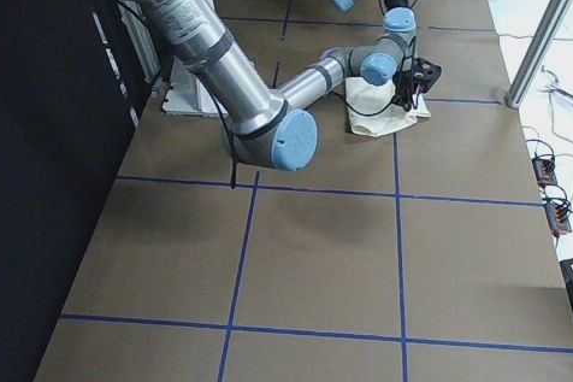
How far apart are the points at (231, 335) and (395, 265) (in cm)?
42.8
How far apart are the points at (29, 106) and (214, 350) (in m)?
0.652
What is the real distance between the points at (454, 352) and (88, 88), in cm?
111.6
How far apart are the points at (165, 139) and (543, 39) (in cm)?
112.6
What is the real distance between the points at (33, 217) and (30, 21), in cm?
41.3
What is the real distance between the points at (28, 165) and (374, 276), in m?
0.814
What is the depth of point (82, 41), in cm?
111.2
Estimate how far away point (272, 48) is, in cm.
160.8
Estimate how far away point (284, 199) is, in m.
1.225
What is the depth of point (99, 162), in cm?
125.9
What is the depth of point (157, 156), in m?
1.312
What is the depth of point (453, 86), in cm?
150.0
